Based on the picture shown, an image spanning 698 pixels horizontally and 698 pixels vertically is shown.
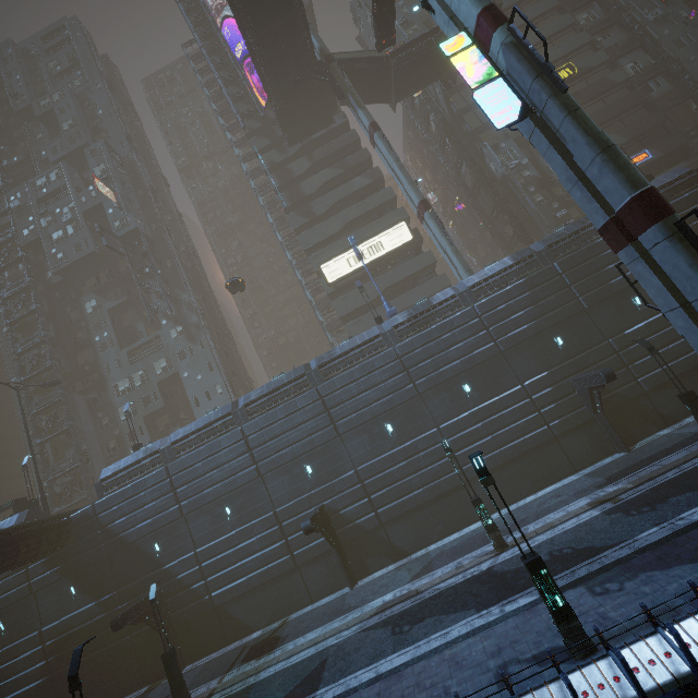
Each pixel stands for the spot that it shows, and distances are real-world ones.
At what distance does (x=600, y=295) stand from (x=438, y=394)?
12.2 m

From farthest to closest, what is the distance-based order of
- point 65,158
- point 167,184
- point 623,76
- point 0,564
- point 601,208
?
point 167,184, point 65,158, point 623,76, point 0,564, point 601,208

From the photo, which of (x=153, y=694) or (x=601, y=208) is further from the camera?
(x=153, y=694)

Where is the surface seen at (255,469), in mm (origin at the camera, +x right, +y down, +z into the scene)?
(-6296, 8136, 23562)

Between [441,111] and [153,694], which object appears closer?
[153,694]

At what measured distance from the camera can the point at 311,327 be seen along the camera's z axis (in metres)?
66.4

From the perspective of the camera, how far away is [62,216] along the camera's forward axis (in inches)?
1740

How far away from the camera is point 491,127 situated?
38.3 meters

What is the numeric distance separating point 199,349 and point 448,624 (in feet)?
122

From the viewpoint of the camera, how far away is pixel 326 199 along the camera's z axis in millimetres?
40094

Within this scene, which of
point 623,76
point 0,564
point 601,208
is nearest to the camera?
point 601,208

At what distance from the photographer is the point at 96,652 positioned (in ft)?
74.6

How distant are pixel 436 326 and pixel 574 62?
120 feet

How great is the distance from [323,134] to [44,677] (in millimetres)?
53966

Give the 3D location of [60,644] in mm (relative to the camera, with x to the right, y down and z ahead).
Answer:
(-19114, 19548, 23125)

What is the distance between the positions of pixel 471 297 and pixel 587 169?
12.6m

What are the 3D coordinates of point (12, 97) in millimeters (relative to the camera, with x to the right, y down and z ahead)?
(-50463, -37704, 52344)

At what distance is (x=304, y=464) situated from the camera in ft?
76.6

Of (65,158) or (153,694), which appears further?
(65,158)

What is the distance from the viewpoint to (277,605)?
21891mm

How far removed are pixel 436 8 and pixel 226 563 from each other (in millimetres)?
31831

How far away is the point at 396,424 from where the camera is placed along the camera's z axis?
2302cm

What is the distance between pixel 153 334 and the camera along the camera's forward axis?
42.8 metres
